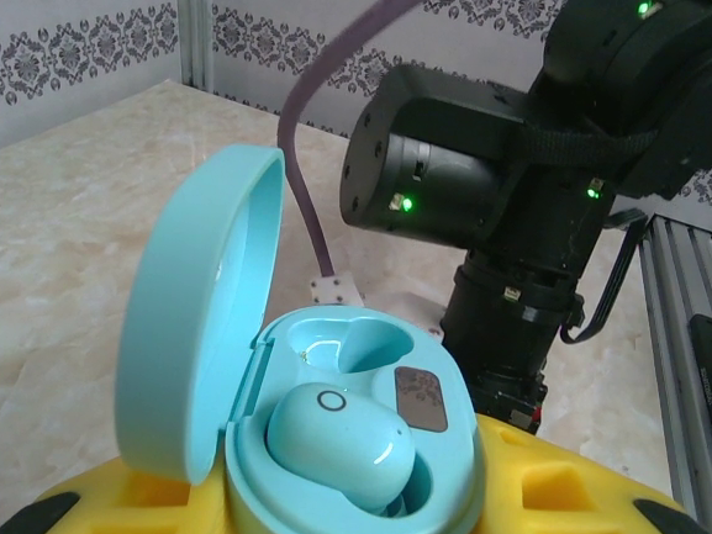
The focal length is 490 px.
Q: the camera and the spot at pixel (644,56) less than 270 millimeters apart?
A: yes
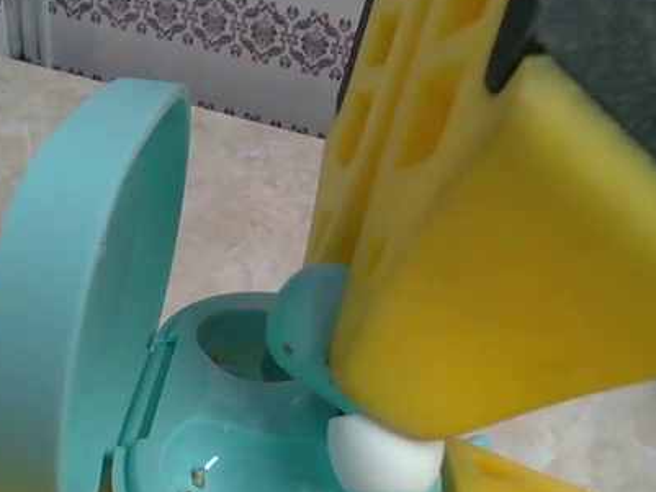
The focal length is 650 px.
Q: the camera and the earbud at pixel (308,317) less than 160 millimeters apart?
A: yes
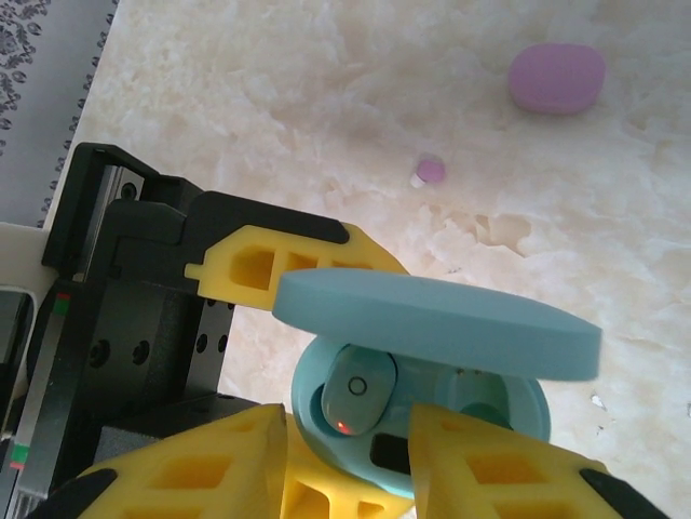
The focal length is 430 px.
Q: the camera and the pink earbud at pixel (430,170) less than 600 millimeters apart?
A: yes
